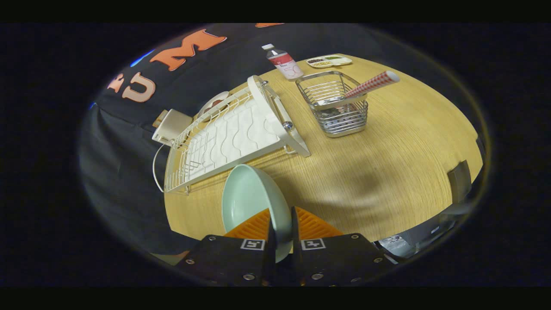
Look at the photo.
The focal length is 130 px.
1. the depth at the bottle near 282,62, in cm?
The camera is 30.7 cm from the bottle near 282,62.
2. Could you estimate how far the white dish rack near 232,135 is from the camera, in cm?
Estimated at 34.3 cm.
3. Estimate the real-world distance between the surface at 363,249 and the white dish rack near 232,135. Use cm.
My estimate is 36.1 cm.
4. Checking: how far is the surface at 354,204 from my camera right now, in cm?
Estimated at 16.5 cm.
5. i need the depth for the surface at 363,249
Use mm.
Looks like 52 mm.
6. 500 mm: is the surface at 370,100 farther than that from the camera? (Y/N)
N
